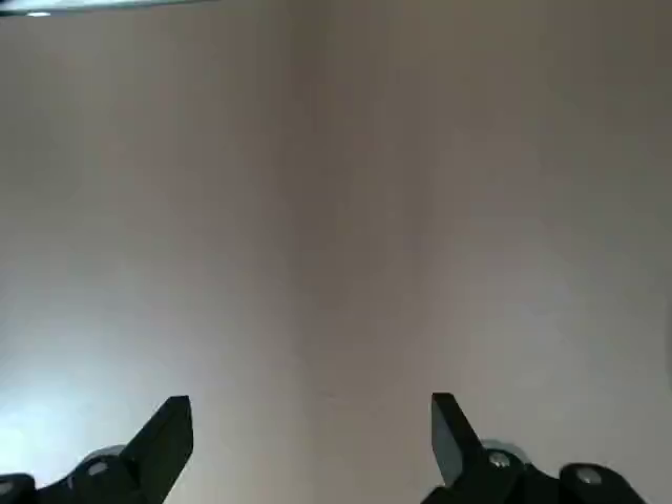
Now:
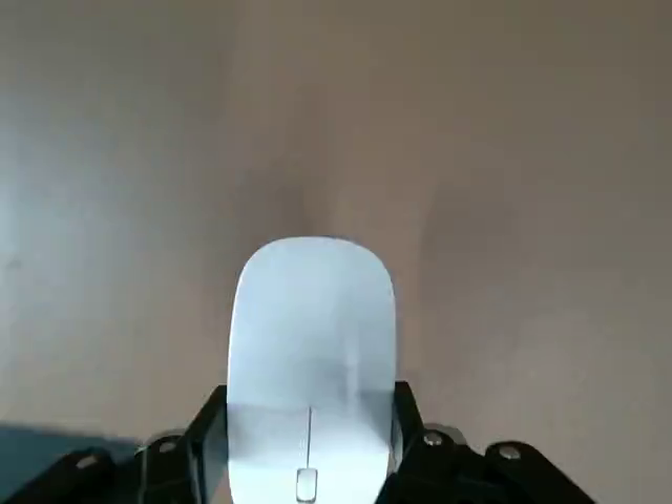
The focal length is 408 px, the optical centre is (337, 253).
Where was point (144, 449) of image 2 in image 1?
on the gripper
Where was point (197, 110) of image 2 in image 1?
[400, 323]
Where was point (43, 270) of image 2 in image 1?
[305, 466]
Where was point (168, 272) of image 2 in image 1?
[400, 439]
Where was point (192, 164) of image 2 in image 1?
[404, 360]
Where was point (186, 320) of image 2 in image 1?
[420, 470]
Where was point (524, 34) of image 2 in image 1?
[601, 220]
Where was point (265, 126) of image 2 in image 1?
[449, 321]
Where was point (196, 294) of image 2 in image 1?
[424, 449]
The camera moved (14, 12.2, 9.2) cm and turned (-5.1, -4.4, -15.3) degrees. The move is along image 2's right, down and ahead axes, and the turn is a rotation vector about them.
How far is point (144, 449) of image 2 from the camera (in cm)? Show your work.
Match in image 1: it moves with the camera, so can't triangulate
Estimated depth ≈ 10.3 cm
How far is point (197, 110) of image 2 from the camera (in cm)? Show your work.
Match in image 1: (400, 323)
Lens distortion: small
Corrected for the turn = (400, 323) rotated by (5.1, 4.4, 15.3) degrees = (415, 305)
Disparity in x = 415 − 197 = 218 px
Pixels from centre = 415 − 337 = 78 px
Depth = (focal length × move right − pixels from centre × move ahead) ÷ disparity = (408 × 14 − 78 × 9.2) ÷ 218 = (5712 − 717.6) ÷ 218 = 4994.4 ÷ 218 = 22.9 cm
